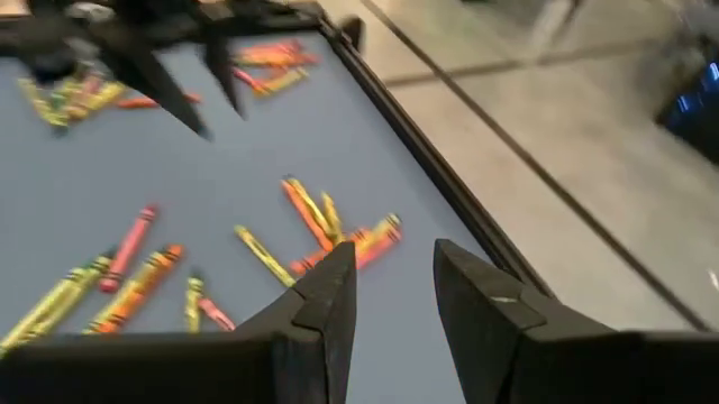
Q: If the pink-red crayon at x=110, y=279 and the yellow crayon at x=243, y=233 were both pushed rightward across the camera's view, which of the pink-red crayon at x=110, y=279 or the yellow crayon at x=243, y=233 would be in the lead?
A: the yellow crayon
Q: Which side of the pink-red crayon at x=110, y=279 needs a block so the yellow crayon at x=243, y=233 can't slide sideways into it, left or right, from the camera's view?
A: right
